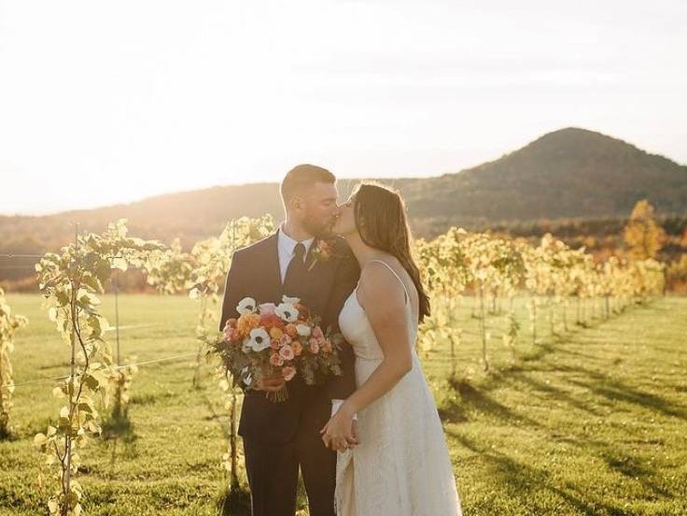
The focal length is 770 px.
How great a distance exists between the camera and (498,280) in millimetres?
16663

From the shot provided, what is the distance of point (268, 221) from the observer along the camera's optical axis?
317 inches

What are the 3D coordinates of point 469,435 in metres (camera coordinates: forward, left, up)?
(9.24, -1.52, -2.14)

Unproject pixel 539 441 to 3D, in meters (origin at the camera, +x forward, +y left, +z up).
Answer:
(9.12, -2.35, -2.19)

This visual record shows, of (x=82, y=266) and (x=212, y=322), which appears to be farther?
(x=212, y=322)

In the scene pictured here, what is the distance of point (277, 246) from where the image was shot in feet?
13.1

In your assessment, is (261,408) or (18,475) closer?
(261,408)

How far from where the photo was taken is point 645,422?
1023 centimetres

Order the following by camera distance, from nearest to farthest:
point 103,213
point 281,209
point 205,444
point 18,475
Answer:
point 281,209 → point 18,475 → point 205,444 → point 103,213

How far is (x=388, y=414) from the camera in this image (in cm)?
374

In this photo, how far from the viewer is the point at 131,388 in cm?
1267

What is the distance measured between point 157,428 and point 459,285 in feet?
21.7

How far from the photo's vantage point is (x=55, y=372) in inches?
588

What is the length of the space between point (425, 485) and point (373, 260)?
3.86 feet

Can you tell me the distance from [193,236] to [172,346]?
42.9 meters

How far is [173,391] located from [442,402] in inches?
175

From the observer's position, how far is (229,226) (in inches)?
327

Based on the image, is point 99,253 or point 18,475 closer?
point 99,253

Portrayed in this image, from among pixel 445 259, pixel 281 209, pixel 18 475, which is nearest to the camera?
pixel 281 209

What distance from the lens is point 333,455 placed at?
383cm

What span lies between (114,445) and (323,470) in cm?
559

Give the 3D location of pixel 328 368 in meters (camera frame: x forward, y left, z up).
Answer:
(3.62, 0.07, -0.52)

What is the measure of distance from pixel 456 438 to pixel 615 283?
89.5ft
